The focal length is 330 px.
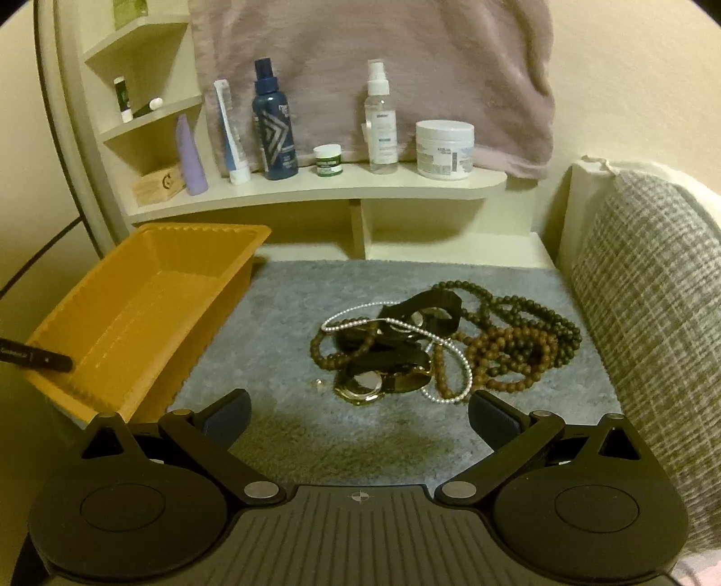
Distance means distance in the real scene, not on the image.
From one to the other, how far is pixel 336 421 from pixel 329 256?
23.5 centimetres

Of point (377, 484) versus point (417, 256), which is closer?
point (377, 484)

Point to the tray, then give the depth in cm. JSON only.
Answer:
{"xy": [135, 316], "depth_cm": 35.8}

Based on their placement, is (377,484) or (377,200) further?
(377,200)

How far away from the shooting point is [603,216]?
0.269m

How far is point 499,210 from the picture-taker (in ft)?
1.357

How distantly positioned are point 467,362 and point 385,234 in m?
0.240

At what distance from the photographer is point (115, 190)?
0.361 meters

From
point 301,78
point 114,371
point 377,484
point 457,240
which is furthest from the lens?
point 457,240

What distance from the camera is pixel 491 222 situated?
42.6 centimetres

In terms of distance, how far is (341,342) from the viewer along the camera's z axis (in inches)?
11.63

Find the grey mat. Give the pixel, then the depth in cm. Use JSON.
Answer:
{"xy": [280, 316], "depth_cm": 33.6}

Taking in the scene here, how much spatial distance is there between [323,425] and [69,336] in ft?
1.023

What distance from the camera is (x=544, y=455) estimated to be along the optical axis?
0.226 feet

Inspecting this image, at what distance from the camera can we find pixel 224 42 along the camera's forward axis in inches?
11.48

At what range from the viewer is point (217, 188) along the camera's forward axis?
393mm

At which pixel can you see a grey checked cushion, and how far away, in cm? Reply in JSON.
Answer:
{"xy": [645, 293], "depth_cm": 20.4}

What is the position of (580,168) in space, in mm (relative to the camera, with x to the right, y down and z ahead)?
(302, -191, 352)

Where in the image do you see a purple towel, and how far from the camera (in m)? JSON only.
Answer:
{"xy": [370, 54], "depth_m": 0.298}

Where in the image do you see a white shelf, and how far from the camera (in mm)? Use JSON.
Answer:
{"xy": [316, 194], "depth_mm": 344}

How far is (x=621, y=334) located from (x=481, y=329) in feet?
0.446

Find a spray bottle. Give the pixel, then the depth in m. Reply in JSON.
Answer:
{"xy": [381, 122], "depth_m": 0.316}

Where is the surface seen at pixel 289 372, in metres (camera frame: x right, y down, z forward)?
(-0.058, 0.054, 0.279)
